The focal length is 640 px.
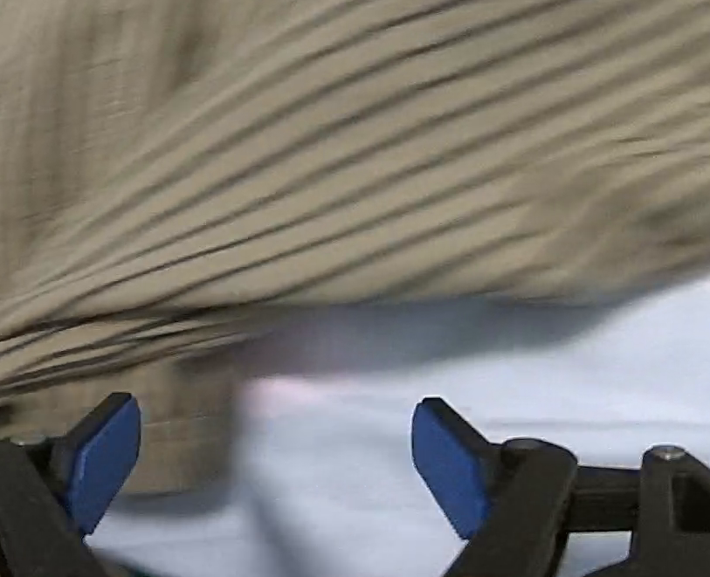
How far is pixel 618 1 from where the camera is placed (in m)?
0.211

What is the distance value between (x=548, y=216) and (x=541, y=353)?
1.76 inches

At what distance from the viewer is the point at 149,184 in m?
0.231

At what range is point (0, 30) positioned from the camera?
29.8 centimetres

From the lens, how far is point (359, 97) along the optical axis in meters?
0.221

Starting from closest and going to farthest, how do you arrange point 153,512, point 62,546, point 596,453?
1. point 62,546
2. point 596,453
3. point 153,512

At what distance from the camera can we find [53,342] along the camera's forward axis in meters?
0.230

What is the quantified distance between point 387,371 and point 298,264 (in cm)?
4.7

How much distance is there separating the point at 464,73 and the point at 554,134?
3.8 cm

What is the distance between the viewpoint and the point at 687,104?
0.208m

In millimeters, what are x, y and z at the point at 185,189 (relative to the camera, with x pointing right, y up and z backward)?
(-60, 35, -228)

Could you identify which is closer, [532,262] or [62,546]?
[62,546]

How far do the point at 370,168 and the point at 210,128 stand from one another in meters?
0.063

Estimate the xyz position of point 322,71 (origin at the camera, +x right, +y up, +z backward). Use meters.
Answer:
(-0.011, 0.077, -0.225)

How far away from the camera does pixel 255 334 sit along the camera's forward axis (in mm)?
230

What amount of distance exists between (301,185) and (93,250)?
3.22 inches

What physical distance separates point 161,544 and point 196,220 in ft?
0.405

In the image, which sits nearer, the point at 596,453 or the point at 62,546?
the point at 62,546

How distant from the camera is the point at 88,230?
233 mm

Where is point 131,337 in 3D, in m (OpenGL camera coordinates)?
(-0.080, -0.018, -0.226)

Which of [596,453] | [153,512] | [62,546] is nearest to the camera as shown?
[62,546]

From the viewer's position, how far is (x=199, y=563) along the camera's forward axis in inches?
8.78

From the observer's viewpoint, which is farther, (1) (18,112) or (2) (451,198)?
(1) (18,112)
